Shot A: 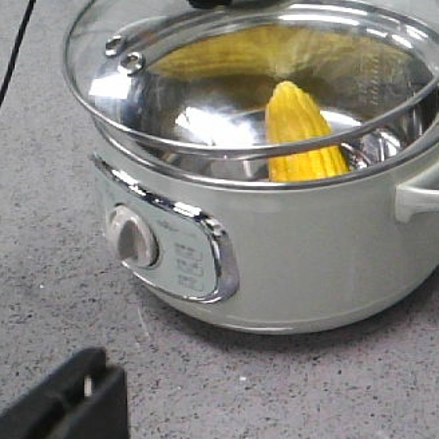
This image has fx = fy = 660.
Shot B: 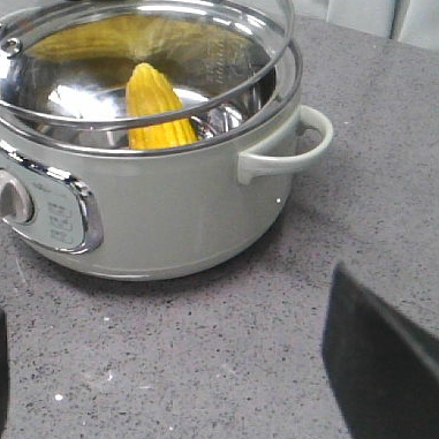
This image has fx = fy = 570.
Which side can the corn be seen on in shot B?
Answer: Left
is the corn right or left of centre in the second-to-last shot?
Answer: Right
